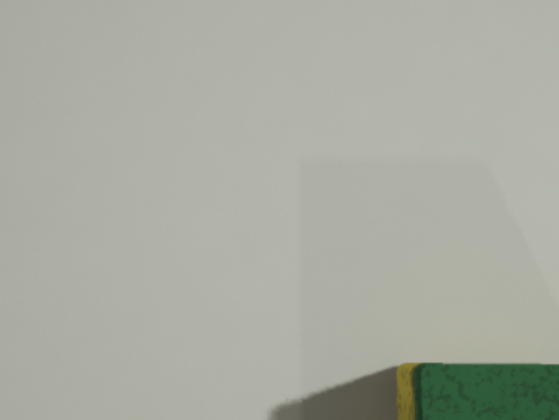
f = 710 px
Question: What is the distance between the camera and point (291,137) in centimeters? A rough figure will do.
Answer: approx. 25 centimetres

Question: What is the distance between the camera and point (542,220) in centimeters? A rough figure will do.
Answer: approx. 24 centimetres

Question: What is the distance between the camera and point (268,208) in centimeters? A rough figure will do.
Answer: approx. 24 centimetres

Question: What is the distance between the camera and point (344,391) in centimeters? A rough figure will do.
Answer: approx. 23 centimetres

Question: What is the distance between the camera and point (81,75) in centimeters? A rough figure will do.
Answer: approx. 25 centimetres

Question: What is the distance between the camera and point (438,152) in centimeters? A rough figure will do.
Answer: approx. 25 centimetres

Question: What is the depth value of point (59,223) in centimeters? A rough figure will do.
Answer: approx. 24 centimetres

